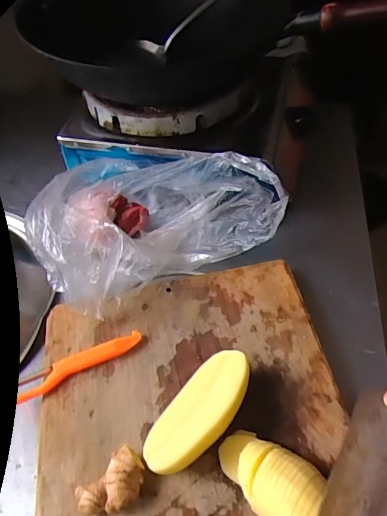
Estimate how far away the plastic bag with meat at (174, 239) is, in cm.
53.9
